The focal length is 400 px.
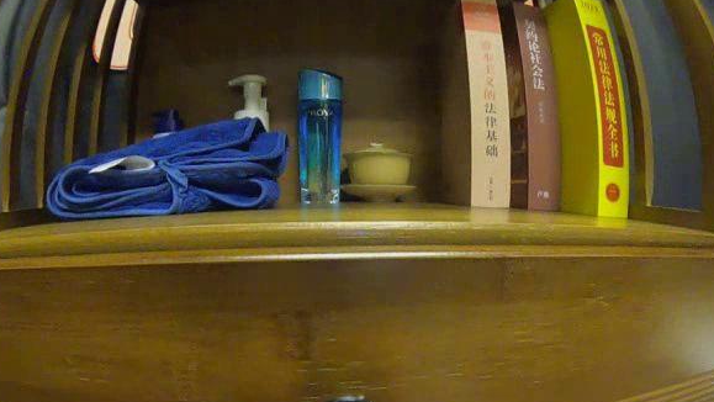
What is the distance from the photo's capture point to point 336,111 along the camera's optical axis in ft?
1.691

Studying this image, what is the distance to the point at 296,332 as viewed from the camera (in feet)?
0.493

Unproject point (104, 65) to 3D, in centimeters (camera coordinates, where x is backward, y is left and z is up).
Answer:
(-42.5, 31.8, 22.6)

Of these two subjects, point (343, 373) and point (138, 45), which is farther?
point (138, 45)

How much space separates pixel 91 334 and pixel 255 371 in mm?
78

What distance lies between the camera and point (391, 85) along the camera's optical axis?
0.587 meters

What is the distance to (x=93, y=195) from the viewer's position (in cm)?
28.5

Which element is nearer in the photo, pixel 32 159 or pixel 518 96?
pixel 32 159

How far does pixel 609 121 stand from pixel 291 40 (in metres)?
0.449

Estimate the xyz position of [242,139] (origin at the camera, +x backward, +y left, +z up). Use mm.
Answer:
(-342, 98, 65)

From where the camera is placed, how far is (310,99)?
0.505 m

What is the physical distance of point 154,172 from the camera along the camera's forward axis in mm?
283

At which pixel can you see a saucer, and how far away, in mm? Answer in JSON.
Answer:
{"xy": [379, 192], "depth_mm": 496}

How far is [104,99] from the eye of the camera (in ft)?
1.443

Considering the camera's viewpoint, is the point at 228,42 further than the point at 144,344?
Yes

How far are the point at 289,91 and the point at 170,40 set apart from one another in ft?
0.735

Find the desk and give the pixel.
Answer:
[337,226]

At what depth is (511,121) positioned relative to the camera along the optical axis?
1.421ft

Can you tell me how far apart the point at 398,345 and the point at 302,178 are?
39.8 centimetres
